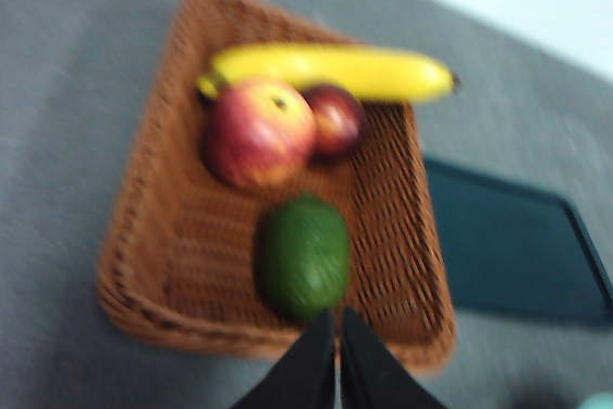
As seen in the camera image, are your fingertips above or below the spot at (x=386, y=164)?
In the camera image, the fingertips are below the spot at (x=386, y=164).

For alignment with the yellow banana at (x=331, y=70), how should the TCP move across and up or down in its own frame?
In the tool frame, pointing the fingers straight at the yellow banana at (x=331, y=70) calls for a shift of 0.6 cm to the left and 3.4 cm up.

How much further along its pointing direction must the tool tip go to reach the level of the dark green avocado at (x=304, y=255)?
The axial distance from the jaws to the dark green avocado at (x=304, y=255) is 14.4 cm.

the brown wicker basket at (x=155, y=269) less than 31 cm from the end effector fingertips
yes

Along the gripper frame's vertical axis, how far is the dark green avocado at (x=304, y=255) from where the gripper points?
The up/down move of the end effector in its own frame that lines it up with the dark green avocado at (x=304, y=255) is 5.3 cm down.

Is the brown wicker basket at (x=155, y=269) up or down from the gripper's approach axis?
In the gripper's own frame, the vertical direction toward the brown wicker basket at (x=155, y=269) is down.

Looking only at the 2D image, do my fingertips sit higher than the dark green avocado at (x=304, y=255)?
No.

